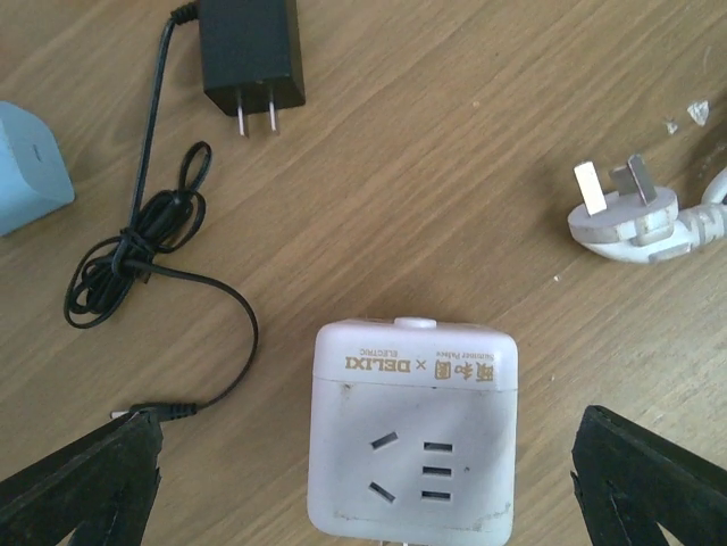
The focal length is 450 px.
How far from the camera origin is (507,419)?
0.116 meters

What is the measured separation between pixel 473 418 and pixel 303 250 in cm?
9.7

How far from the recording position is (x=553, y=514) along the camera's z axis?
0.165m

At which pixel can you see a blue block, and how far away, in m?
(28, 165), 0.175 m

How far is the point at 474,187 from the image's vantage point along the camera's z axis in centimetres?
17.6

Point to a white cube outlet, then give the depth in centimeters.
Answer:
(415, 438), 11.7 centimeters

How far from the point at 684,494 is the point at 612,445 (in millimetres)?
17

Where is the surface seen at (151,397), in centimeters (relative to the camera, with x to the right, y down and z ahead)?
(-8.8, 5.0, 18.5)

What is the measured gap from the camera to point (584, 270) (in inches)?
6.67

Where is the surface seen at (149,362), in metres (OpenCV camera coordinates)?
(-0.089, 0.035, 0.186)

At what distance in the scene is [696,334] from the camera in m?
0.163

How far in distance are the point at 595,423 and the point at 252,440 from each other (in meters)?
0.135

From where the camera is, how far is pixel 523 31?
177 mm

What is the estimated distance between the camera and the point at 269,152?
0.610 feet

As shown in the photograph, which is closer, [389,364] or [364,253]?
[389,364]

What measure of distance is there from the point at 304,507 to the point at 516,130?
17.1cm

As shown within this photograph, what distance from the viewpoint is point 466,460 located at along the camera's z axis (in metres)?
0.115

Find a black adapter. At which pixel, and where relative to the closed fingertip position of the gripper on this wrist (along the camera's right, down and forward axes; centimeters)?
(251, 51), offset (-4.1, -11.8, 6.8)

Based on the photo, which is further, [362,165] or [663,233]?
[362,165]
